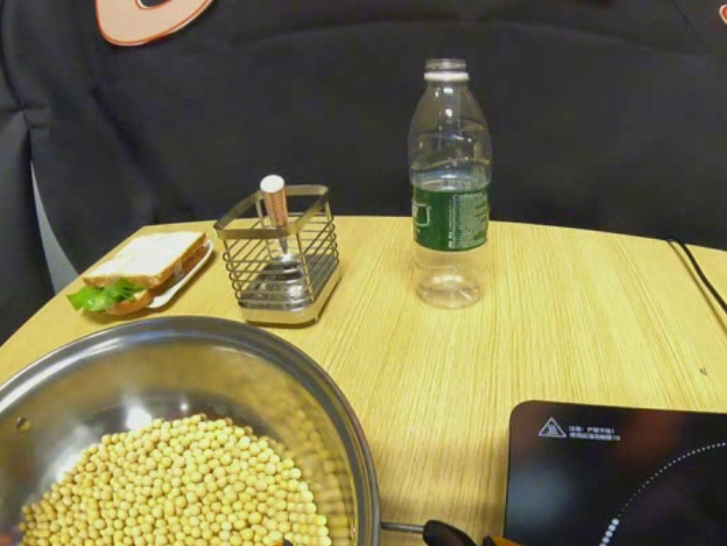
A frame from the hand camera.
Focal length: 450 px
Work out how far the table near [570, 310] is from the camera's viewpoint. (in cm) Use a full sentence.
From the viewpoint of this photo, the table near [570, 310] is 36.3 cm away.
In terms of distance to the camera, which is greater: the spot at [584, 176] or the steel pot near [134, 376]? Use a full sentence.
Measured from the camera, the farther of the spot at [584, 176] and the steel pot near [134, 376] is the spot at [584, 176].
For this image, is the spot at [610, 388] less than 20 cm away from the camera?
No
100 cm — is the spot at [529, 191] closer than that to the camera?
Yes
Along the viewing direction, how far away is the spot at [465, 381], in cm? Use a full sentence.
From the look of it, the spot at [465, 381] is 29.8 cm from the camera.
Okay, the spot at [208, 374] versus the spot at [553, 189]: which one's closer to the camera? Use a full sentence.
When the spot at [208, 374] and the spot at [553, 189] are compared by distance to the camera, the closer is the spot at [208, 374].
